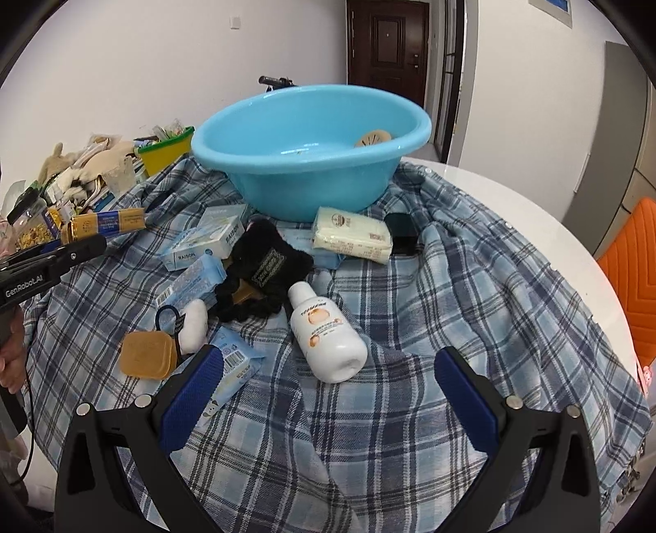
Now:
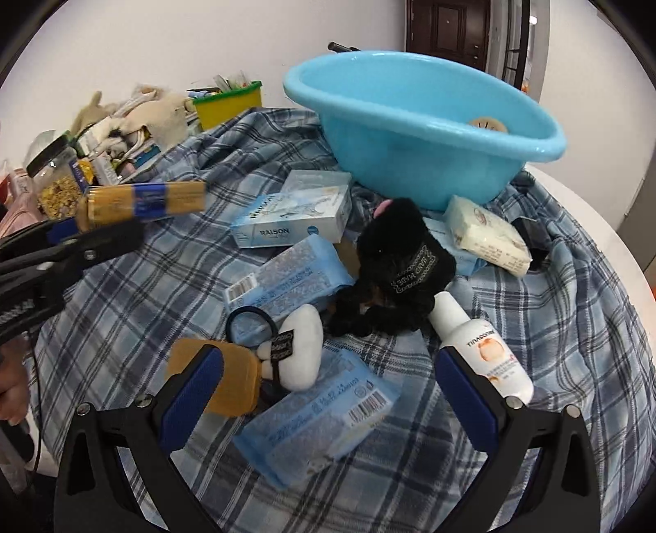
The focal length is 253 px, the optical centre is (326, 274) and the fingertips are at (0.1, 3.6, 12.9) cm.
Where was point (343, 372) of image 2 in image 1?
[218, 340]
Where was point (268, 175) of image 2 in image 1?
[191, 214]
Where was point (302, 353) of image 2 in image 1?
[187, 327]
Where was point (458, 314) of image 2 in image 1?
[304, 296]
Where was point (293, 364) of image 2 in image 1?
[182, 335]
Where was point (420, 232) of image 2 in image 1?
[272, 241]
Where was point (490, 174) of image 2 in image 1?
[360, 182]
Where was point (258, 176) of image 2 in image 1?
[184, 215]
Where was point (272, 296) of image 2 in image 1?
[179, 297]
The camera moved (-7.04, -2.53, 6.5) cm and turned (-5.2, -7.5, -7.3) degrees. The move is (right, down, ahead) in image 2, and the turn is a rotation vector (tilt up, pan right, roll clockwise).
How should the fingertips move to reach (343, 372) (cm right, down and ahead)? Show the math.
Same point in image 1: (218, 340)
Lens distortion: too large to triangulate
Estimated depth ≈ 12.0 cm
Right of the camera ≈ 0.9 cm
Down from the camera ≈ 4.9 cm
Offset = (right, down, depth) - fingertips = (0.9, 4.9, 12.0) - (0.1, 3.6, 12.9) = (0.8, 1.3, -0.9) cm
Between the fingers? yes
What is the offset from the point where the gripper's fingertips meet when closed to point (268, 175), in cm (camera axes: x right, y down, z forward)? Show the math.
Same point in image 1: (191, 214)
Lens distortion: too large to triangulate
Estimated depth ≈ 25.9 cm
Right of the camera ≈ -6.4 cm
Down from the camera ≈ -11.0 cm
Offset = (right, down, depth) - fingertips = (-6.4, -11.0, 25.9) - (0.1, 3.6, 12.9) = (-6.5, -14.6, 13.0) cm
Between the fingers? no
